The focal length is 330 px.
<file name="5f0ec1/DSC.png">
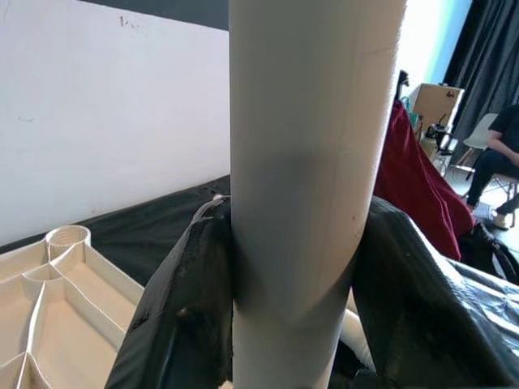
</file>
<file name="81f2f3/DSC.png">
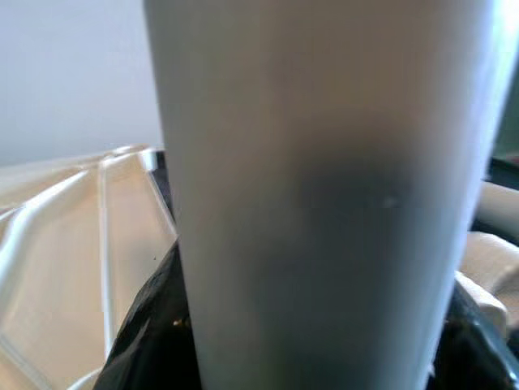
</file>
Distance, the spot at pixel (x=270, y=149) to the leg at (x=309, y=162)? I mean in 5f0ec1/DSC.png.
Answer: Approx. 0.8 centimetres.
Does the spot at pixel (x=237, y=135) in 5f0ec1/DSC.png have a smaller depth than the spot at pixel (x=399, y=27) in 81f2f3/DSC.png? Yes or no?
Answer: No.
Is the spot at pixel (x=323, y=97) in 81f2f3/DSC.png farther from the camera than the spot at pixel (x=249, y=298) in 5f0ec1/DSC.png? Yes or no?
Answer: No.
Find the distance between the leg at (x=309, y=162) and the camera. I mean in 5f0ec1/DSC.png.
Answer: Approx. 6.3 centimetres.
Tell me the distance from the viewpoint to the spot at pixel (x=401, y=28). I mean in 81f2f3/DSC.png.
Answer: Approx. 4.4 centimetres.
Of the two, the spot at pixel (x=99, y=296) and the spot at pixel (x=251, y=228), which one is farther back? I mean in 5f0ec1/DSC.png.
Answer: The spot at pixel (x=99, y=296).
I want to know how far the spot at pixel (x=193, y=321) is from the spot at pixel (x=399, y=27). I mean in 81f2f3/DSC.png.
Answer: Approx. 5.8 centimetres.
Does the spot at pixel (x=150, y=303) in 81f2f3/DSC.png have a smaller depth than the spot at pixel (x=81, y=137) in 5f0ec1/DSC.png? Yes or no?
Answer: Yes.
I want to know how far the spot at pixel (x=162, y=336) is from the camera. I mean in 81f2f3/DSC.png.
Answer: Approx. 5.9 centimetres.
